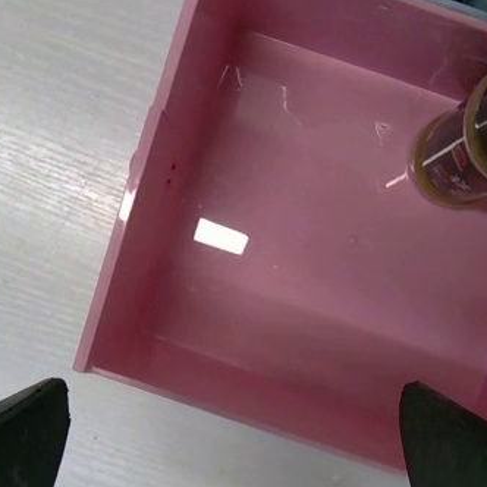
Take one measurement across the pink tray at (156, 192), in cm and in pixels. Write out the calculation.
True size: about 15.0 cm
Opposite edges: (318, 445), (458, 7)
Size in pixels = sqrt((458 - 318)^2 + (445 - 7)^2) = 460 px
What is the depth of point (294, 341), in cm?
26.3
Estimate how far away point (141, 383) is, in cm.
19.7
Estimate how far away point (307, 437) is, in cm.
19.8
